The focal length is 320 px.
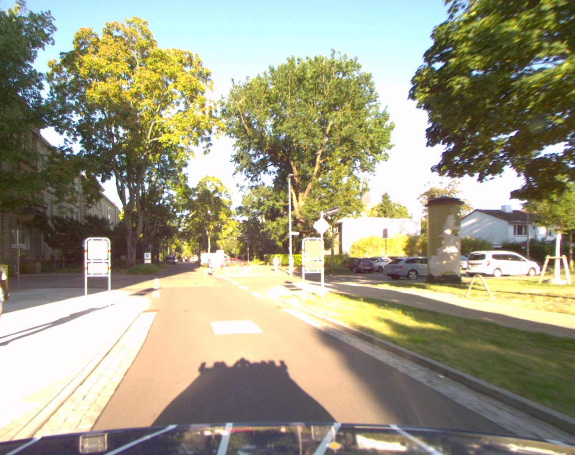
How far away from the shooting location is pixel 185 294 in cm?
1385

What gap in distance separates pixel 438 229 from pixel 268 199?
90.4 feet

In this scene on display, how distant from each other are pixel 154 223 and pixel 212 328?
4426 centimetres

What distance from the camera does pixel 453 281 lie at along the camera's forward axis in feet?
55.8

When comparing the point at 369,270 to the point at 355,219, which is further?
the point at 355,219

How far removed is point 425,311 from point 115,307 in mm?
9681

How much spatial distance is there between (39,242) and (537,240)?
6287 cm

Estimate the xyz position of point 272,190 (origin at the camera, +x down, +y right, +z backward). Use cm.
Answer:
(-439, -233, -4053)

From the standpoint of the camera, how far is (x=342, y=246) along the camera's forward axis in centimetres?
4266

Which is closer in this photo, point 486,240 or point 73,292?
point 73,292

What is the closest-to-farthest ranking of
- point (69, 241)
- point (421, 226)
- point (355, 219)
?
1. point (69, 241)
2. point (355, 219)
3. point (421, 226)

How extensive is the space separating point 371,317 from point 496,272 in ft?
61.9

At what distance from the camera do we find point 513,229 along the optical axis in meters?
50.2

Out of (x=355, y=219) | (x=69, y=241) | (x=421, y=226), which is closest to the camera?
(x=69, y=241)

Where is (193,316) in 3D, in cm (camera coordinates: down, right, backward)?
(261, -283, -893)

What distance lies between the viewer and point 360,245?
37.3m

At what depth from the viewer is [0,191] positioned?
69.3ft

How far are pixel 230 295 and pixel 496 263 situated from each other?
18972mm

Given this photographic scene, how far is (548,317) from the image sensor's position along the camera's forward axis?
350 inches

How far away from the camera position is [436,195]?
6878cm

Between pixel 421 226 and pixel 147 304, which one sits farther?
pixel 421 226

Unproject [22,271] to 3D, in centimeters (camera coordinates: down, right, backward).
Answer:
(399, -2546, -2637)

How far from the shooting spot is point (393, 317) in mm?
8784
